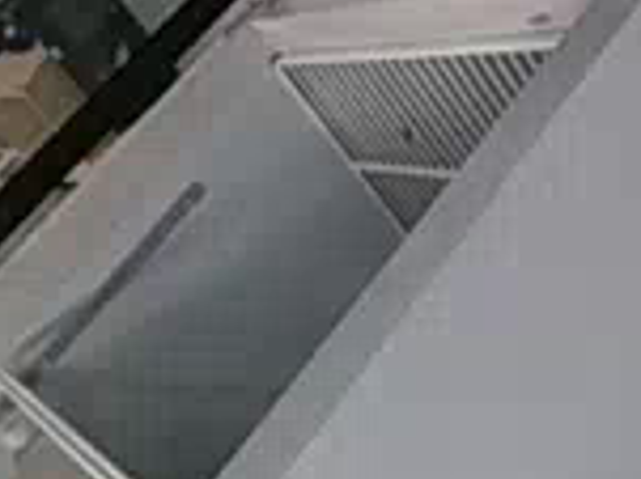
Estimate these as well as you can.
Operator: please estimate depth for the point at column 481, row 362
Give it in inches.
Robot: About 20.9 inches.
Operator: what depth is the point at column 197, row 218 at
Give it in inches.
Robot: The depth is 39.7 inches.
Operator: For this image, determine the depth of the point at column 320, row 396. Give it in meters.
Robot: Approximately 0.491 meters.
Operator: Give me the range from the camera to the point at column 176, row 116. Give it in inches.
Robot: 38.5 inches or so.
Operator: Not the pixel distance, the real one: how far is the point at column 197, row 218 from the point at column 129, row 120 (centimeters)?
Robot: It's about 13.2 centimeters.
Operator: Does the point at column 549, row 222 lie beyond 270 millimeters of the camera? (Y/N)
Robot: Y
